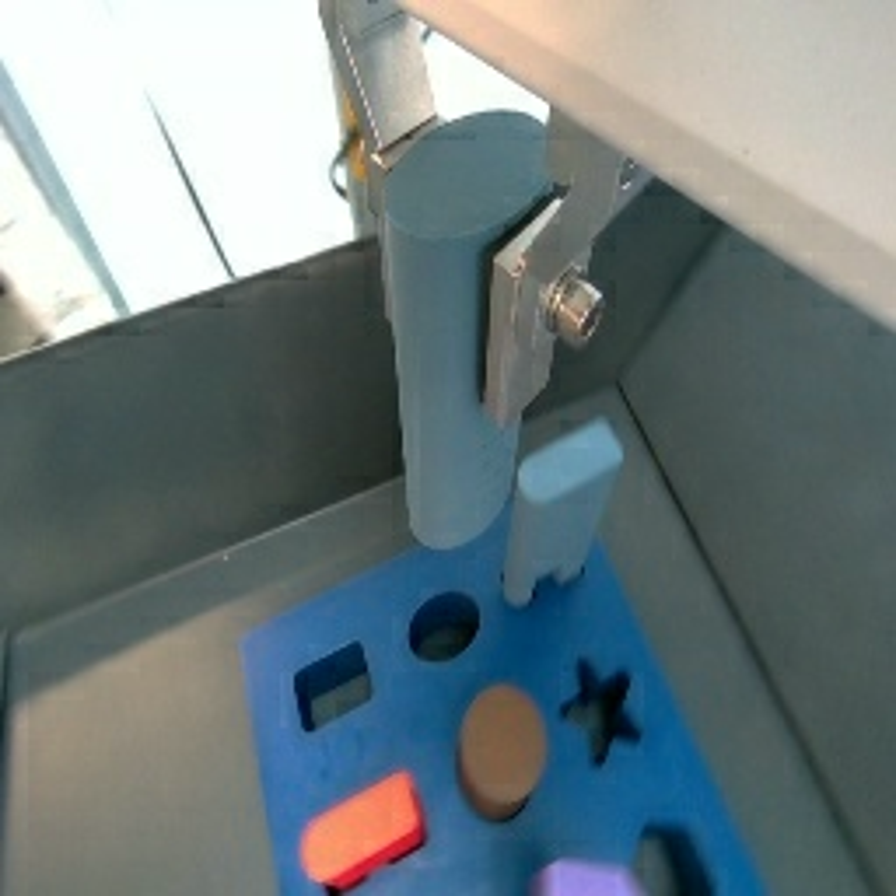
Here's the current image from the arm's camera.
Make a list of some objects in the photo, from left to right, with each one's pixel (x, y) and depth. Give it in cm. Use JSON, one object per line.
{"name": "red block", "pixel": [372, 827], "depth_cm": 24.4}
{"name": "light blue block", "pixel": [467, 183], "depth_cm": 12.5}
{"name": "brown cylinder", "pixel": [502, 736], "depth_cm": 26.0}
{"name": "light blue block", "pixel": [561, 491], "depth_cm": 25.8}
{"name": "blue shape sorting board", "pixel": [582, 810], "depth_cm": 29.2}

